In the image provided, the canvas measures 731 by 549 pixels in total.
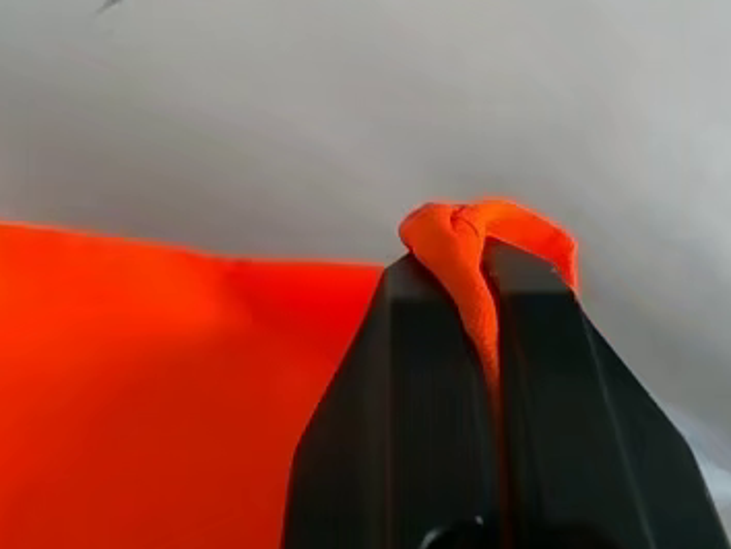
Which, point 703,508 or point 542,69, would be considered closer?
point 703,508

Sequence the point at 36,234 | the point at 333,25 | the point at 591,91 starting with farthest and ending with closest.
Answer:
the point at 591,91 > the point at 333,25 > the point at 36,234

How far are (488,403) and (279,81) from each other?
175 millimetres

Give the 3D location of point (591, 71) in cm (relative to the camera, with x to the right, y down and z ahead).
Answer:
(8.9, -8.0, 31.2)

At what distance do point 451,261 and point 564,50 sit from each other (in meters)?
0.26

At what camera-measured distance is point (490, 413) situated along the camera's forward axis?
66 millimetres

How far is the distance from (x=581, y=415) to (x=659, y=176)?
251mm

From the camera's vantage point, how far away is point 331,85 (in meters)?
0.23

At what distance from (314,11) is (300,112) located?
0.05 meters

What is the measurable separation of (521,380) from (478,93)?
0.701 ft

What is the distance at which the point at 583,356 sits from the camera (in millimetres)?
70

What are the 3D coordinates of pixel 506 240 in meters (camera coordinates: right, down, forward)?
(0.015, -0.004, 0.088)

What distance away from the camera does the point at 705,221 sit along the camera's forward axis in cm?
29.0

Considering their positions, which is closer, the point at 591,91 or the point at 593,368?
the point at 593,368

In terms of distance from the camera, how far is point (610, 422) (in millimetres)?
65

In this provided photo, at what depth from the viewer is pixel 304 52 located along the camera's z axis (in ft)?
0.78

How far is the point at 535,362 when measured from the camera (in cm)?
6.8

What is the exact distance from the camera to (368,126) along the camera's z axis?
0.23 m

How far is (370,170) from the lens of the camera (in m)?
0.22

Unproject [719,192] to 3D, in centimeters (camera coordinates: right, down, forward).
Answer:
(13.6, -3.1, 30.8)

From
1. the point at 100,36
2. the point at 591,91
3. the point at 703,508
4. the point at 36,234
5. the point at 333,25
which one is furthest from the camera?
the point at 591,91

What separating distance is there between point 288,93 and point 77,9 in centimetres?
5.9

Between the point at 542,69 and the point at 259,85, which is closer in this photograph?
the point at 259,85
